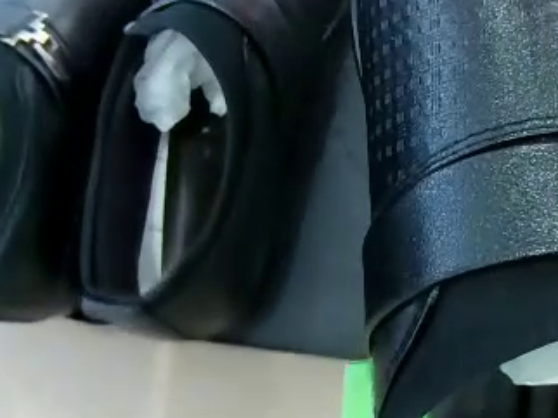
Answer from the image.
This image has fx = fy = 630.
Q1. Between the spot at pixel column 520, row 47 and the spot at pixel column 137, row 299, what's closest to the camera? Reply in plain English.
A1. The spot at pixel column 520, row 47 is closer to the camera.

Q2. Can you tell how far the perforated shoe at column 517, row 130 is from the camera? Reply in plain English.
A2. 10.7 cm, roughly.

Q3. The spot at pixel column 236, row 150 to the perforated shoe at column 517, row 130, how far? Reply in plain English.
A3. They're about 13.4 cm apart.

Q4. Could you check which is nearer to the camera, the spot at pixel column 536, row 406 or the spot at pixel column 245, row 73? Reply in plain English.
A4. Closer: the spot at pixel column 536, row 406

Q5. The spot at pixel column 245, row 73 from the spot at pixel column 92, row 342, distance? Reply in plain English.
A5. Around 24.7 cm, point to point.

